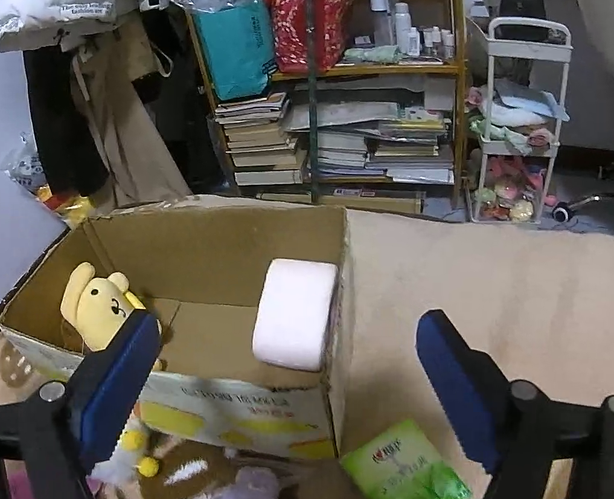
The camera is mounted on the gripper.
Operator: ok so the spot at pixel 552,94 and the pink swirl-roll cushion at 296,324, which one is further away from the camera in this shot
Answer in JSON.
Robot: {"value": "spot at pixel 552,94"}
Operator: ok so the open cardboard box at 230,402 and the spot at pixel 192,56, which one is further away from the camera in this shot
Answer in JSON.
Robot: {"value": "spot at pixel 192,56"}
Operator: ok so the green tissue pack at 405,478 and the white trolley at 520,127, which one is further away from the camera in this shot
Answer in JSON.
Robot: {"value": "white trolley"}
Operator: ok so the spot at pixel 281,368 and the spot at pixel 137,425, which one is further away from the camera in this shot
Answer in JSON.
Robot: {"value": "spot at pixel 281,368"}
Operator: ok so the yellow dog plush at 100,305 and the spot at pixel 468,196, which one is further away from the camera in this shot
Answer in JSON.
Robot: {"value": "spot at pixel 468,196"}
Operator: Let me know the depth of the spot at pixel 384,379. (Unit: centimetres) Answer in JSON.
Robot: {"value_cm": 27.7}
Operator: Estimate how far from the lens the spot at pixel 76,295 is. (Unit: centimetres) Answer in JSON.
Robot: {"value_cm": 26.8}
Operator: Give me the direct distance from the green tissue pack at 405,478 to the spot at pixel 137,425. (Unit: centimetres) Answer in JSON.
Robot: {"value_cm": 18.5}
